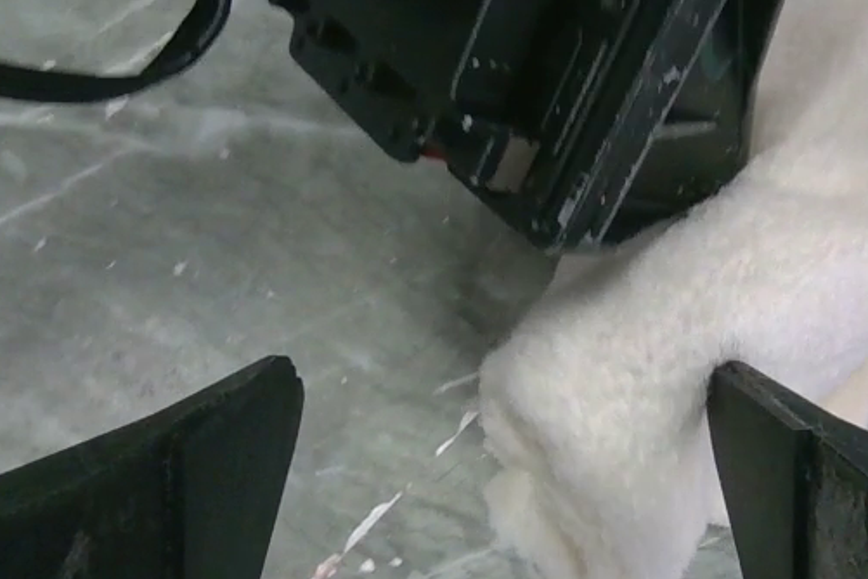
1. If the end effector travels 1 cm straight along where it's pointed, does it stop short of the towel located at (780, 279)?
yes
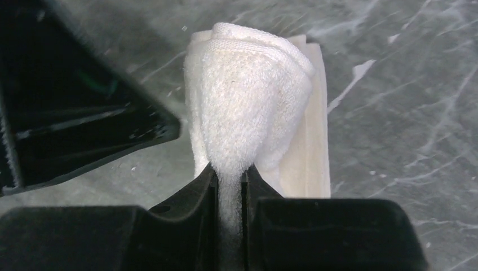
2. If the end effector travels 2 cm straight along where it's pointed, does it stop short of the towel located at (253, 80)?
yes
